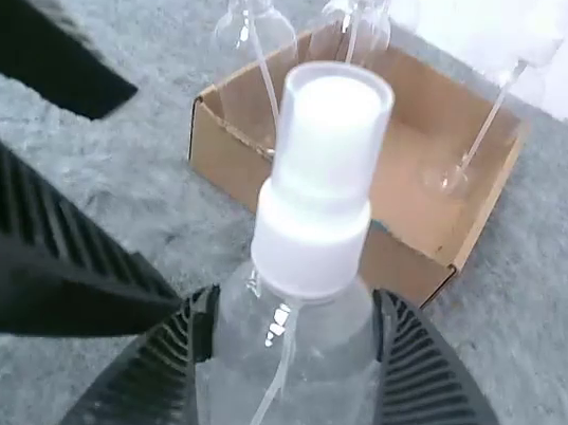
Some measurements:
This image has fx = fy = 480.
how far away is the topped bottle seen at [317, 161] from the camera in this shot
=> About 83 mm.
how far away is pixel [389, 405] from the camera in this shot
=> About 88 mm.
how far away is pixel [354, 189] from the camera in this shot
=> About 89 mm.
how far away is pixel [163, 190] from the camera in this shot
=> About 302 mm.
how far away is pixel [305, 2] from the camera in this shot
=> About 535 mm.
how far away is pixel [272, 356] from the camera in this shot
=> About 113 mm.
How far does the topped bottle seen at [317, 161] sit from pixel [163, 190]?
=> About 233 mm.
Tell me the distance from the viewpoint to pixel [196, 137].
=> About 296 mm.
